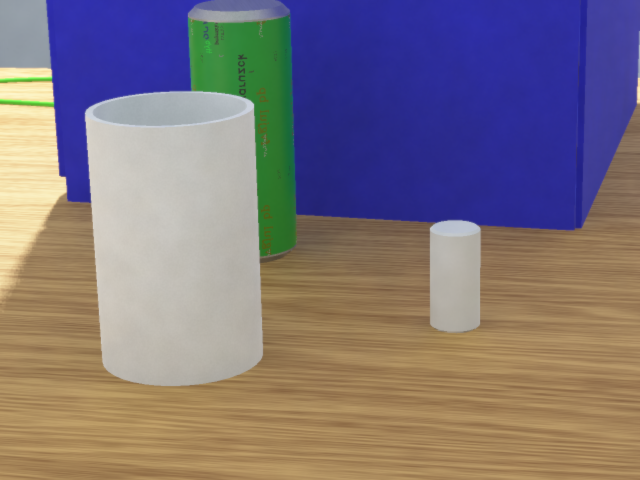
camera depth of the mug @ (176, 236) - 65.0cm
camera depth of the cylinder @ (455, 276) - 71.3cm
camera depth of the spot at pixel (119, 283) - 66.4cm
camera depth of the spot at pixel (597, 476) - 57.6cm
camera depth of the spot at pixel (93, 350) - 71.2cm
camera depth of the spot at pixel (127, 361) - 67.3cm
